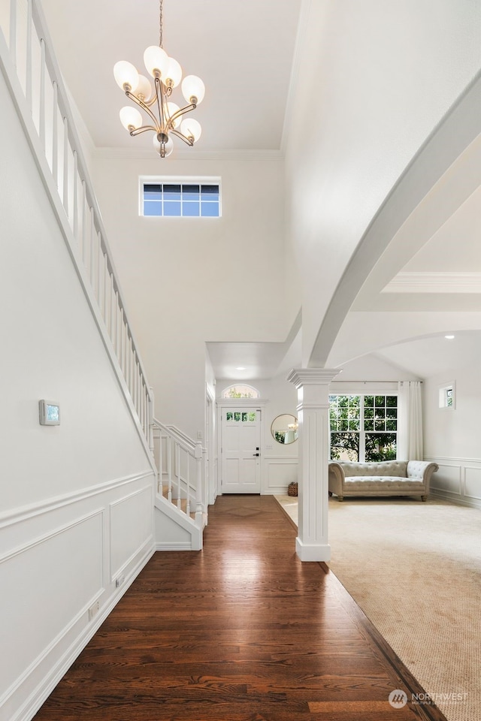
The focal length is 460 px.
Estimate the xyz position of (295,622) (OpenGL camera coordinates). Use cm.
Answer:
(37, -174, -303)

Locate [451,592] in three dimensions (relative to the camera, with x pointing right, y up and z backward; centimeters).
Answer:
(170, -187, -369)

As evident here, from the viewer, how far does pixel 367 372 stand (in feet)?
33.7

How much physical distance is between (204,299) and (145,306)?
2.80 ft

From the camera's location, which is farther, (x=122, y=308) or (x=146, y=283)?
(x=146, y=283)

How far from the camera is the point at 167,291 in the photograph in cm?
656

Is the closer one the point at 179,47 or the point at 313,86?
the point at 313,86

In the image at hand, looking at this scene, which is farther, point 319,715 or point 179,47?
point 179,47

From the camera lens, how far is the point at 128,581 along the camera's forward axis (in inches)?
146

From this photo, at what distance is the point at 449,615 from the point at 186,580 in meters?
2.04

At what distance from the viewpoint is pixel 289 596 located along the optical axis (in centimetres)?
351

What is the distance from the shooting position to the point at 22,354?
2.02 metres

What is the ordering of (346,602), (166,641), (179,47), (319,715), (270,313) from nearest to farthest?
1. (319,715)
2. (166,641)
3. (346,602)
4. (179,47)
5. (270,313)

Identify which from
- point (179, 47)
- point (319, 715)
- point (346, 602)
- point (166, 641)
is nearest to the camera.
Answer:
point (319, 715)

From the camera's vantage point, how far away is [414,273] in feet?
12.9

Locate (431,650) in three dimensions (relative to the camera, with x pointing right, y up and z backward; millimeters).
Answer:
(1119, -1706, -2686)

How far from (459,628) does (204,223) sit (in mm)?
5644

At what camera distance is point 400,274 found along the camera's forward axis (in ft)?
13.1

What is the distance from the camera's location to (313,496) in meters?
4.57

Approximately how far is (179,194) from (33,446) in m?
5.58

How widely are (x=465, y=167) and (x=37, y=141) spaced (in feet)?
6.65

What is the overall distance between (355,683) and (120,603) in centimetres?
181

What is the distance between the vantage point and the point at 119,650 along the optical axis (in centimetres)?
263
